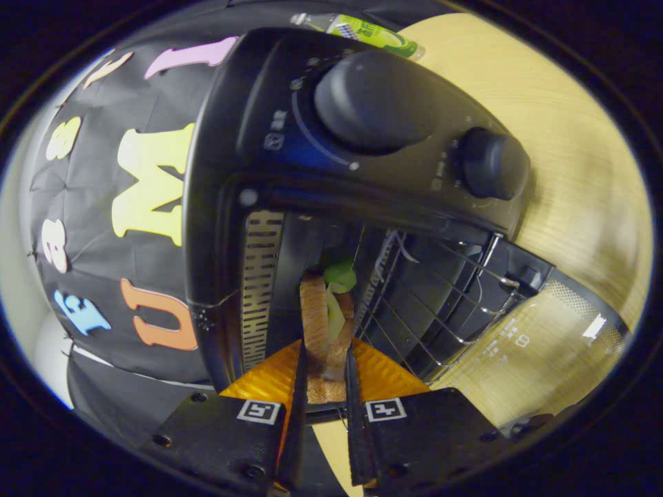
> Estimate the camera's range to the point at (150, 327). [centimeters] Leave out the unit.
53.5
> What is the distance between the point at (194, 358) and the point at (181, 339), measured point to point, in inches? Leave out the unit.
4.0
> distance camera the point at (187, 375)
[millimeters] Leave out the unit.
597
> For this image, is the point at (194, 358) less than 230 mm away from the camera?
no
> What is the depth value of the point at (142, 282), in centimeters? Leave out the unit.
49.4
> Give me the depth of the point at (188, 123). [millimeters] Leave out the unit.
392
